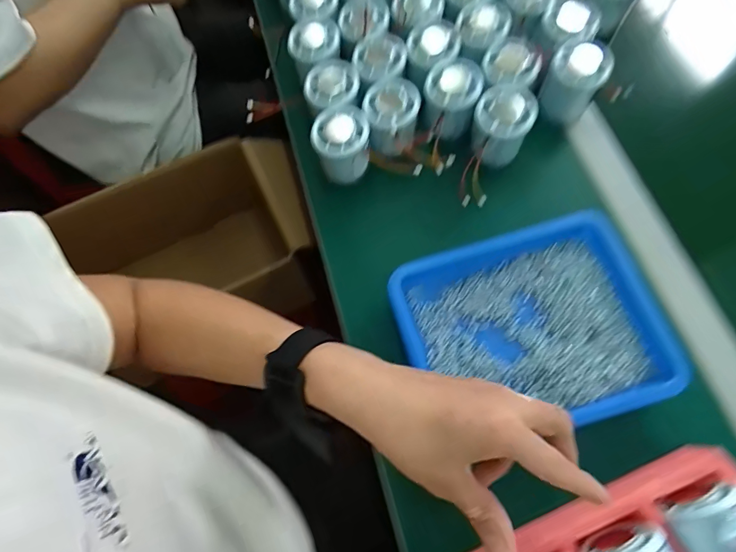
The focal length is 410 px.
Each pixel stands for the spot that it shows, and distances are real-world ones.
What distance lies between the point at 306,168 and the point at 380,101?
0.358 feet

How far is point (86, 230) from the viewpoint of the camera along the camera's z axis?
0.617 metres

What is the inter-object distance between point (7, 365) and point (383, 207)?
0.346 metres

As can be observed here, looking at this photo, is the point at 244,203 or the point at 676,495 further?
the point at 244,203

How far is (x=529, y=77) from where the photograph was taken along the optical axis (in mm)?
422

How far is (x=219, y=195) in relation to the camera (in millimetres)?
666

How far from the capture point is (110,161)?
0.648 metres

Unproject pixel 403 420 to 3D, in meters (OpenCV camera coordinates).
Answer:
(0.021, 0.085, 0.244)

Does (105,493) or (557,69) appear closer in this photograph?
(105,493)

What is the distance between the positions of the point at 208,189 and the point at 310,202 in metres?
0.258

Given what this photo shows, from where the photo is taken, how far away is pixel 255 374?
0.317 meters

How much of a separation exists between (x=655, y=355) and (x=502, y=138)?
0.793ft

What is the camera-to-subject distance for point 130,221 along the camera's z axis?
2.095 feet

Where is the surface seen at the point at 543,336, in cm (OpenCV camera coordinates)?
(16.2, 5.6, 38.1)

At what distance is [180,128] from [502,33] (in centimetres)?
50.6

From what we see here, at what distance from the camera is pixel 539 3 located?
17.70 inches

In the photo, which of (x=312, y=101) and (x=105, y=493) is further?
(x=312, y=101)

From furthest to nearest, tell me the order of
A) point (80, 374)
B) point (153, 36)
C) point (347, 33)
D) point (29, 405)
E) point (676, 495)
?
point (153, 36)
point (347, 33)
point (676, 495)
point (80, 374)
point (29, 405)

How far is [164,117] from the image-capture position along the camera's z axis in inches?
25.43

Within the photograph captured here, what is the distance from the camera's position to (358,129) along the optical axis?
407 mm

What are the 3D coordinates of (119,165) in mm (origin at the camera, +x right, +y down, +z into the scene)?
(-396, -176, 659)

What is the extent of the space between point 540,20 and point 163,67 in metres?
0.600

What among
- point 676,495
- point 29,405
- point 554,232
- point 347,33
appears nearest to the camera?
point 29,405
